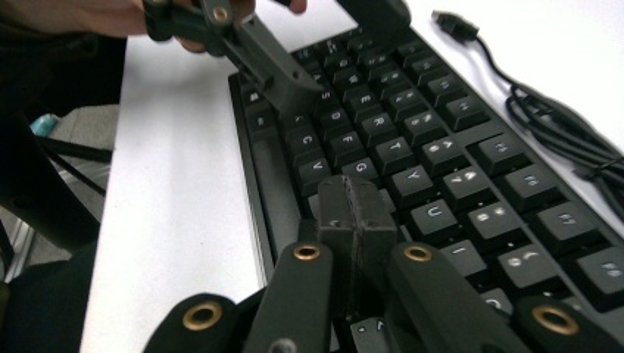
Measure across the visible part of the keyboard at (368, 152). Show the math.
True size ≈ 17.1 cm
Opposite edges: (237, 122), (586, 203)
Apparent size = √((586 - 237)² + (203 - 122)²) = 358 px
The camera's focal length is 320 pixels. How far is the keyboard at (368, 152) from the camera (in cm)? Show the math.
Distance from the camera = focal length × true size / apparent size = 320 × 17.1 / 358 = 15.3 cm
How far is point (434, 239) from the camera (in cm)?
12.4
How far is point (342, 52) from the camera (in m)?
0.208
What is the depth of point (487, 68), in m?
0.201
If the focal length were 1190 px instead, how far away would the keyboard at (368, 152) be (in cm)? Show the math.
Distance from the camera = focal length × true size / apparent size = 1190 × 17.1 / 358 = 56.8 cm
